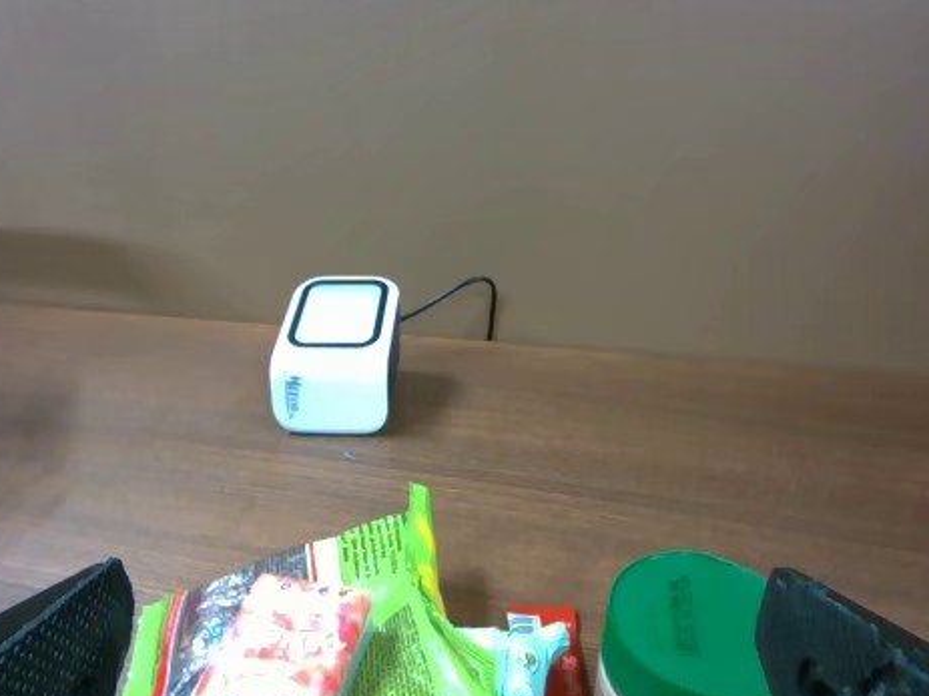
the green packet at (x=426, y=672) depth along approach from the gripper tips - 103 millimetres
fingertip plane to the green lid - 79 millimetres
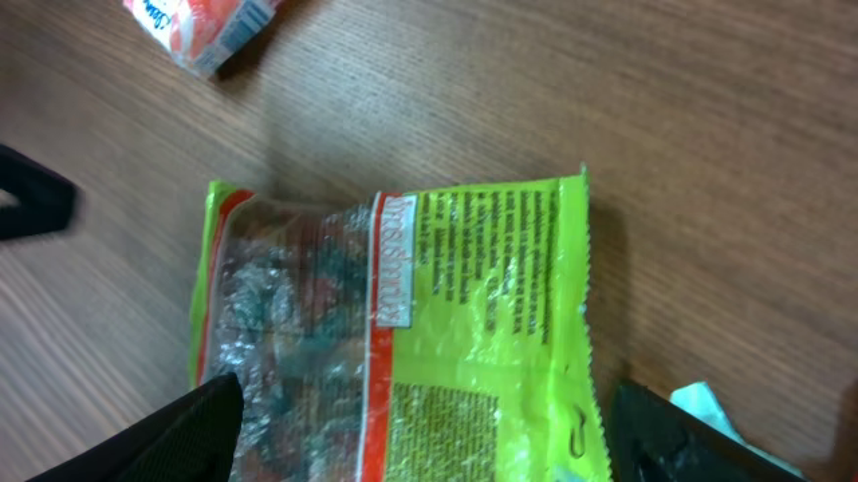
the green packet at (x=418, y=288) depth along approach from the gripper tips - 52 millimetres
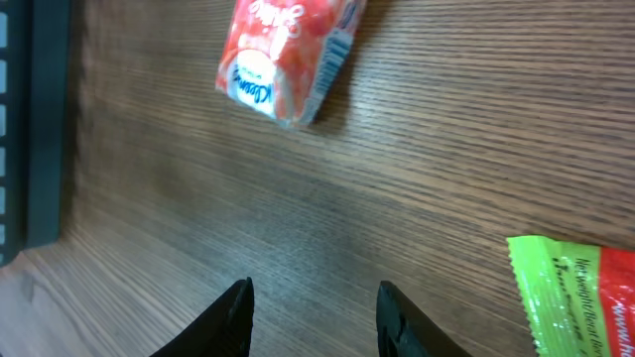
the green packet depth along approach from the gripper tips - 9 millimetres
